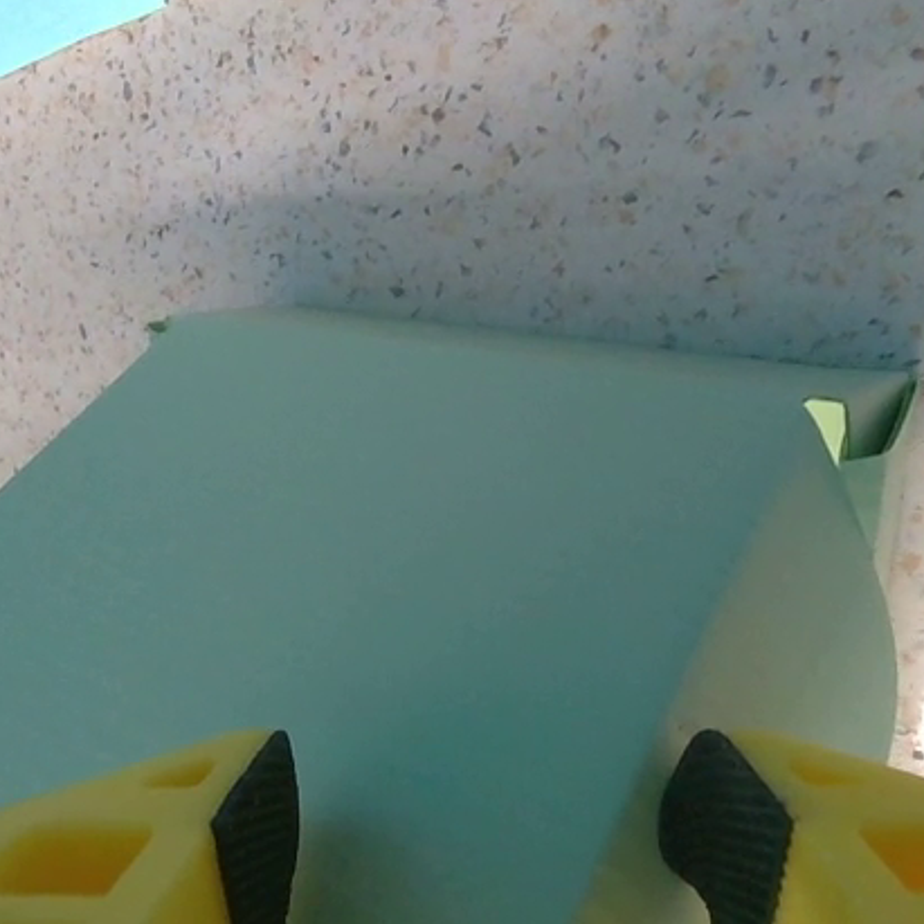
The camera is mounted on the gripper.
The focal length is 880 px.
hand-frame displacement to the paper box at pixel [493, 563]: 0 millimetres left, 9 millimetres up and 27 millimetres forward
